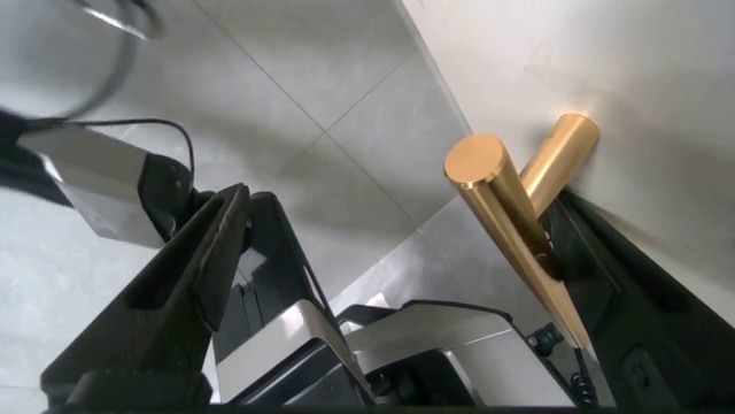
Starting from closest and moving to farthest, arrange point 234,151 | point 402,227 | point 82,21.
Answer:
point 82,21 < point 234,151 < point 402,227

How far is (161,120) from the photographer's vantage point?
52.7 cm

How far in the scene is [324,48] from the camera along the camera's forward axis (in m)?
0.528

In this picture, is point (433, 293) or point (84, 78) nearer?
point (84, 78)

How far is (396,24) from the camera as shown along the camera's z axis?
547 millimetres

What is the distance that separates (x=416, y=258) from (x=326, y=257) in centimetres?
20.3

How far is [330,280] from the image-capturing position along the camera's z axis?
2.800 ft

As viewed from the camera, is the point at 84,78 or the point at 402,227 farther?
the point at 402,227

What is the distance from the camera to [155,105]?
513mm

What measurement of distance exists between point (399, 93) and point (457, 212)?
326 mm

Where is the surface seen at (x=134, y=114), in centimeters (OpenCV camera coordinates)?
(-31.8, -12.7, 51.0)

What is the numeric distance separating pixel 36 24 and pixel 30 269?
1.186ft

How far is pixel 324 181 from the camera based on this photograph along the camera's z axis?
0.687 m

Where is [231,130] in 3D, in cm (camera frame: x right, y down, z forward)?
(-20.7, -11.7, 57.2)

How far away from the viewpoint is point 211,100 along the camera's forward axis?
53.6 cm

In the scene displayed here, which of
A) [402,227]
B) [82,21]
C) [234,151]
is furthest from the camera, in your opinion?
[402,227]

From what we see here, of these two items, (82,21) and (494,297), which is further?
(494,297)

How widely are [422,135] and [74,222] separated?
1.920ft

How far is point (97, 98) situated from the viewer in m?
0.481

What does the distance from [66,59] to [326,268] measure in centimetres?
56.4

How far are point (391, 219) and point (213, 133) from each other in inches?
15.69

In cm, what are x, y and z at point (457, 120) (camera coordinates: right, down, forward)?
(17.3, -16.4, 70.7)

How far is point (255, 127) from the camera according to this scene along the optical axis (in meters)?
0.582
